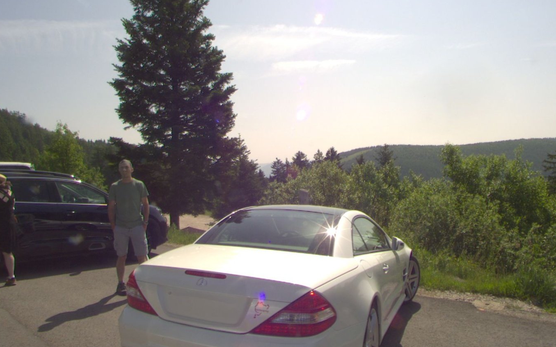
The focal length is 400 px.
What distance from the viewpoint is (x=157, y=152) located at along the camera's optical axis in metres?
16.8

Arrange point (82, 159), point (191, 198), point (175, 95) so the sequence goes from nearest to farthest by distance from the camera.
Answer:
point (175, 95), point (191, 198), point (82, 159)

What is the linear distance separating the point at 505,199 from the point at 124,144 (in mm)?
15002

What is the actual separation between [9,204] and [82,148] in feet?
57.1

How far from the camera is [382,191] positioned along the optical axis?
20.8 metres

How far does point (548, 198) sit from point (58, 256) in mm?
17199

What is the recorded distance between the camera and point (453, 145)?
16280 mm

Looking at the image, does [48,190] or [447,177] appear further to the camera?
[447,177]

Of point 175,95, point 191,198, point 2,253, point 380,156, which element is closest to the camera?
point 2,253

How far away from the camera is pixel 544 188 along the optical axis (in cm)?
1503

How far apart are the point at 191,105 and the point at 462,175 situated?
11358mm

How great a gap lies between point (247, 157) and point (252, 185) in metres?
2.09

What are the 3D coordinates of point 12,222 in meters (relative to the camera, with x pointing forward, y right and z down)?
(5.87, -3.88, 0.68)

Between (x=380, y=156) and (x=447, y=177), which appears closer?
(x=447, y=177)

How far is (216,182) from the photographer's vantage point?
17.3 meters

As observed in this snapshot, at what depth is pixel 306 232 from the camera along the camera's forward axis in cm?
352

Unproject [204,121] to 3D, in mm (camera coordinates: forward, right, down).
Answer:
(16509, -3033, -2048)

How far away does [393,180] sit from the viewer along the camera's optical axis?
2224 cm

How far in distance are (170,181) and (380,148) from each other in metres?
16.0

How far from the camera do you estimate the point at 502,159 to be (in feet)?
51.8

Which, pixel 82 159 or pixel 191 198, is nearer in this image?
pixel 191 198

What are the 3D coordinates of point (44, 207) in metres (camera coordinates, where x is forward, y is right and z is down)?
(6.76, -3.92, 0.56)

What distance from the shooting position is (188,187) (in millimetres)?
16377
